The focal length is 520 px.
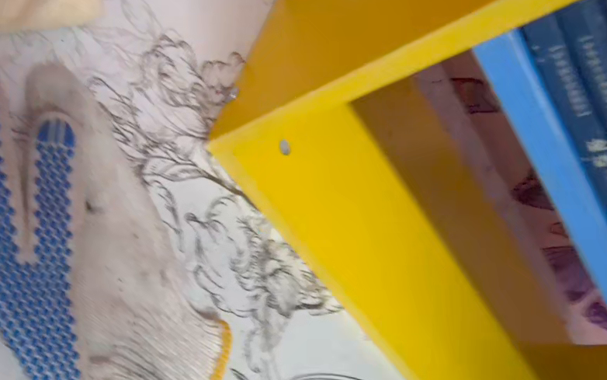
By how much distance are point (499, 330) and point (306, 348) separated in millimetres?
255

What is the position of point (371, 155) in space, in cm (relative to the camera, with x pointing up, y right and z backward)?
(2.0, 4.2, -41.5)

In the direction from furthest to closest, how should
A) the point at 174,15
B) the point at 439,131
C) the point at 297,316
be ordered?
the point at 439,131 > the point at 297,316 > the point at 174,15

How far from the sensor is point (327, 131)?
375 millimetres

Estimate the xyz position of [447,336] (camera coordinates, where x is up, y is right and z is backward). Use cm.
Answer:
(-10.9, 10.5, -45.2)

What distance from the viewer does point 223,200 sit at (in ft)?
0.990

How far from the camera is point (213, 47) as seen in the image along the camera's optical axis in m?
0.323

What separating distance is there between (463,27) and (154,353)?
0.170 m

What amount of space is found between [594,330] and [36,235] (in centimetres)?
76.0

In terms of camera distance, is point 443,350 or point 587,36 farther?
point 443,350

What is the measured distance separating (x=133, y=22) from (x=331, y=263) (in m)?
0.180

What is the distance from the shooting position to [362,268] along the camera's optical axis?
0.379 metres

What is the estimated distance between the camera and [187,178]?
284 millimetres

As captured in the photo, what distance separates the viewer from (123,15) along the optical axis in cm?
27.2

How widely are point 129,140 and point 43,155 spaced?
5.8 centimetres

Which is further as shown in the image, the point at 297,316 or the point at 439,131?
the point at 439,131

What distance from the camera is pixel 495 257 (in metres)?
0.552

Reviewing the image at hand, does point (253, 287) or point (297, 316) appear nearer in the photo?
point (253, 287)

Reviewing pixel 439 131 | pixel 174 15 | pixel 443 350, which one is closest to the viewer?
pixel 174 15

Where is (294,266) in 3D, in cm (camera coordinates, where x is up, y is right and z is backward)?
(-4.5, -0.7, -34.0)

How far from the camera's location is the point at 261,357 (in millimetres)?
299

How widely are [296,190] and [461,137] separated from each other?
28.5cm

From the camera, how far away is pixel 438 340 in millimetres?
440
